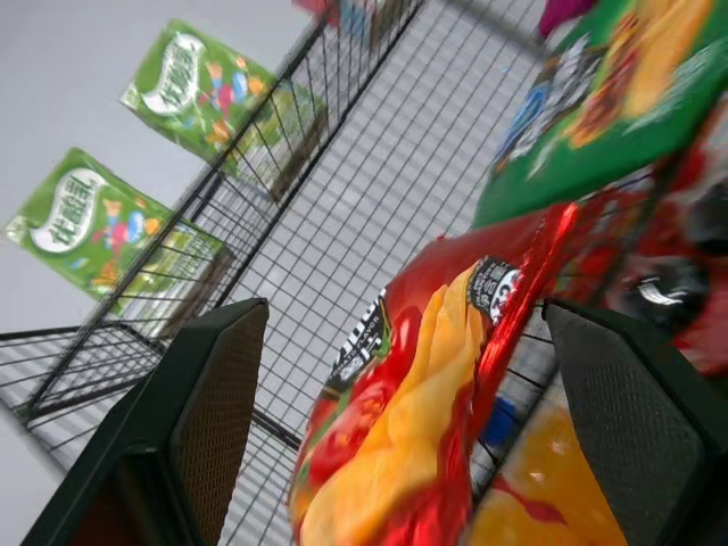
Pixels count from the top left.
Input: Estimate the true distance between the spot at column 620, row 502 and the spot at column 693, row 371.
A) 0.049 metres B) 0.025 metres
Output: B
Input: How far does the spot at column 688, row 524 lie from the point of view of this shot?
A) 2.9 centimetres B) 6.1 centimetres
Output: B
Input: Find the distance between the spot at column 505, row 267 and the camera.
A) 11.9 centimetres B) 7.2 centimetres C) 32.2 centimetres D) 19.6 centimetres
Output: A
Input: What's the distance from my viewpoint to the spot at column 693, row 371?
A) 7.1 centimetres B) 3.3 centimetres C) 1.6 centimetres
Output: A
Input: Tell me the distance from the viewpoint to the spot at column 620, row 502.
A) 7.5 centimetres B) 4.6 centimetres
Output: A
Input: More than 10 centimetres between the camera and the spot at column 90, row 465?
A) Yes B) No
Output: B
